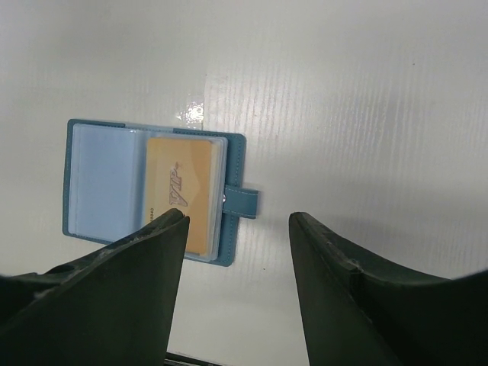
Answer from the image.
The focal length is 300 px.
Relative to the card holder near (105, 152), is steering to the right a move away from or toward it?
Away from.
In the camera view, which side of the tan-orange card near (178, 163), right or left, faces toward the gripper?
Right.
